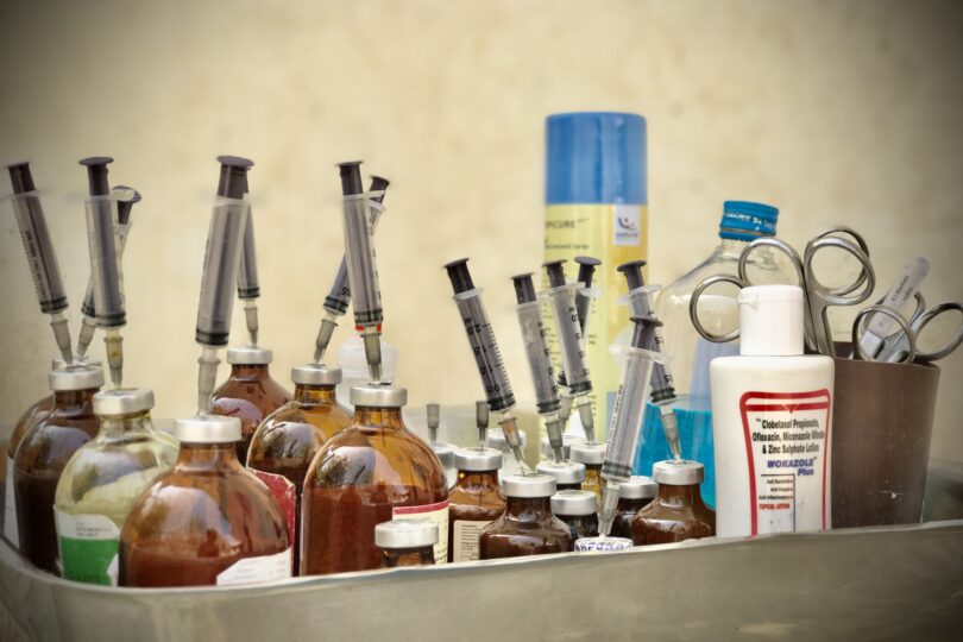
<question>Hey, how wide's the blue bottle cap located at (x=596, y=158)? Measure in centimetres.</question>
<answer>5.0</answer>
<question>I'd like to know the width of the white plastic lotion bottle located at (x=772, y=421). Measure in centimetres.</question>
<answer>4.4</answer>
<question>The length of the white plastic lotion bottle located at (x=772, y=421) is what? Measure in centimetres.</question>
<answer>9.3</answer>
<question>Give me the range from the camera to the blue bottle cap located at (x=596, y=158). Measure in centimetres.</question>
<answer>78.3</answer>
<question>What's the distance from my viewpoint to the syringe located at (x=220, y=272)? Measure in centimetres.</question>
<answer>54.6</answer>
